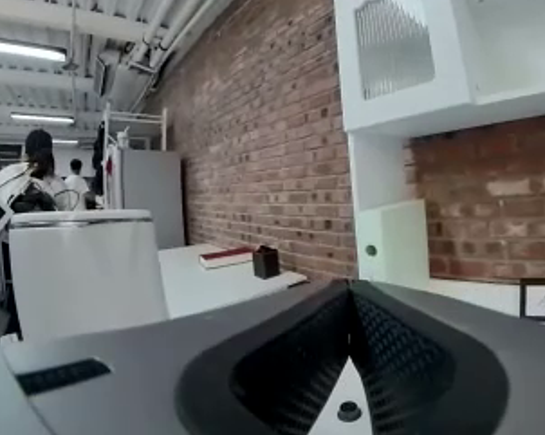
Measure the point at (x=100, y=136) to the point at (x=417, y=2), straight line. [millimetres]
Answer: 3010 millimetres or so.
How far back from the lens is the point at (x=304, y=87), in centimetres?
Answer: I'd estimate 116.1 centimetres.
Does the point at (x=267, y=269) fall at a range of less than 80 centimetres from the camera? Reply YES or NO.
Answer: NO
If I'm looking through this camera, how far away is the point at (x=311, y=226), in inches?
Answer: Depth: 48.7 inches.
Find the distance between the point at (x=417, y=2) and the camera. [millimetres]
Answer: 386 millimetres, roughly.
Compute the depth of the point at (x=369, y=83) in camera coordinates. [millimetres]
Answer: Its depth is about 526 millimetres.
